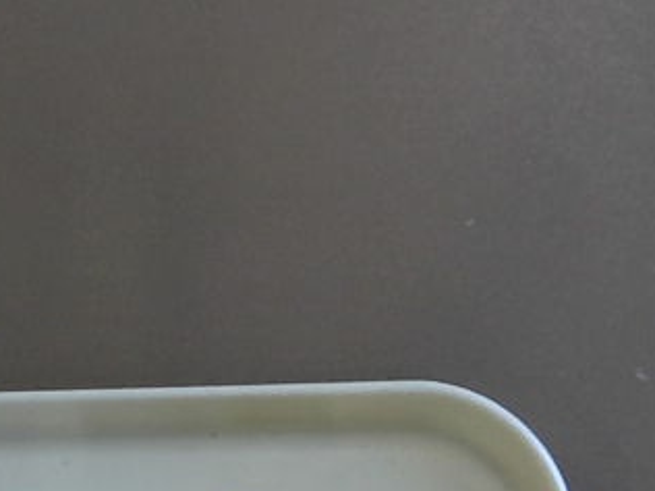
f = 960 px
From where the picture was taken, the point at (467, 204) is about 25.1 centimeters away.
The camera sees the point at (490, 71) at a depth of 26.3 centimeters.
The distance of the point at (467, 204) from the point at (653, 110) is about 5.3 centimeters.
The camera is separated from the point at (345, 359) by 23.9 centimeters.
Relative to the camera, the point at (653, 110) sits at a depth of 25.6 centimeters.
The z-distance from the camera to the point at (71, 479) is 22.8 centimeters.
